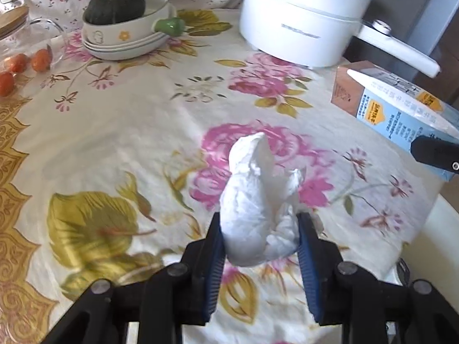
Right or left: which way would the dark squash at pixel (115, 4) need to move to be horizontally centred in the frame?
Answer:
right
Quick check: is the white tissue at pixel (259, 200) narrow enough for fingers that open to 60 millimetres? (Y/N)
Answer:
Y
What horizontal direction, left or right, takes the white tissue at pixel (259, 200) to the dark squash at pixel (115, 4) in this picture?
Answer:
left
Direction check: does moving the dark squash at pixel (115, 4) to the large white pot at pixel (303, 10) mean going left or right in the image?
Answer:
right
